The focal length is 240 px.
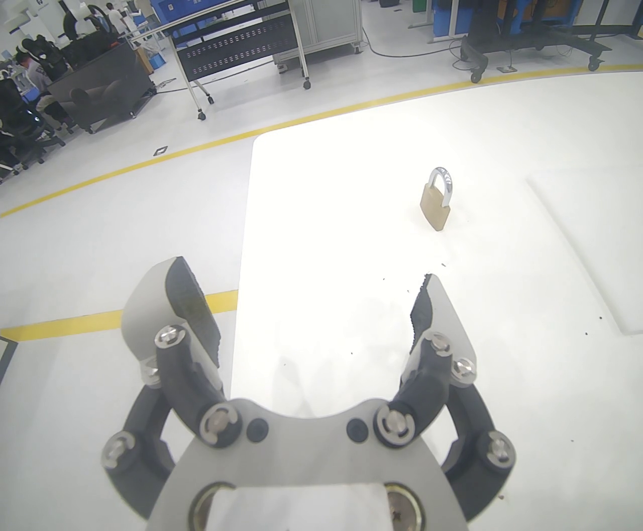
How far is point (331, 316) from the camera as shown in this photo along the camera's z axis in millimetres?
244

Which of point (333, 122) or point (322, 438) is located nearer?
point (322, 438)

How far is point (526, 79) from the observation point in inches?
65.74

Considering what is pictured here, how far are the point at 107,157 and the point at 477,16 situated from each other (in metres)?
3.57

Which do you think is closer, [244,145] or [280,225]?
[280,225]

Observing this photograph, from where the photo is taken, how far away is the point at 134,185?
76.06 inches

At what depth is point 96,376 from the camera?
105.3 centimetres

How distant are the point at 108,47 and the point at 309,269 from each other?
432.0 centimetres

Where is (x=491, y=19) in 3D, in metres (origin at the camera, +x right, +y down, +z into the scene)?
(1.371, -1.882, 1.621)

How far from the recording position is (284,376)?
0.22 m

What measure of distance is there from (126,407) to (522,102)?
1.53 m

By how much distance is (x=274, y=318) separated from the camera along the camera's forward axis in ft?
0.84

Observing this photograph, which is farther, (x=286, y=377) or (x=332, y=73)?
(x=332, y=73)

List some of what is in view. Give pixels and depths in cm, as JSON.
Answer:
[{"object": "brass padlock", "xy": [436, 205], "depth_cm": 25.6}]

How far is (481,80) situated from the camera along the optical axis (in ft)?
5.76

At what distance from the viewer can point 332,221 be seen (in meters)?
0.31

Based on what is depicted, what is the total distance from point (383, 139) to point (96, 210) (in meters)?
2.39

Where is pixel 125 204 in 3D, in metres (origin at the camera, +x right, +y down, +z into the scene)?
(-1.451, -0.471, 1.802)
